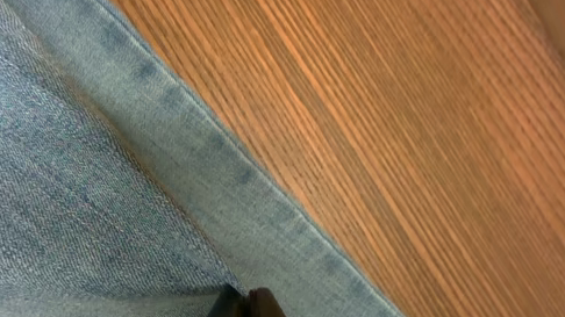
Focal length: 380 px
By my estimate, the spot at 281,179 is 186 millimeters from the camera.
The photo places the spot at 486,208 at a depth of 224 millimeters.
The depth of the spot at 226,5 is 188 millimeters.
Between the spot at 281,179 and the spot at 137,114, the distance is 75 millimeters.
